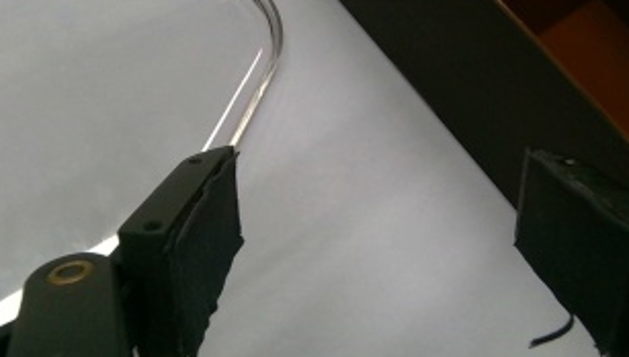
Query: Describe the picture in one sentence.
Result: Two black gripper jaws are held apart over a pale grey surface, with a shiny curved edge at the upper left and part of a dark box-like object with an orange-brown inside at the upper right.
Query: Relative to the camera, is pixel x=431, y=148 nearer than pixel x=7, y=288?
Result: no
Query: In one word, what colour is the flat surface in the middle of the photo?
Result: Grey
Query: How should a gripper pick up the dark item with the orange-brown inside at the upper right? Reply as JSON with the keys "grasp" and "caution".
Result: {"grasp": "pinch one of its side walls between the two jaws", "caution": "close gently so the wall is not crushed, and lift slowly in case it tips"}
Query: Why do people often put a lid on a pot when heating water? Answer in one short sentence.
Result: A lid keeps heat in, so the water boils sooner.
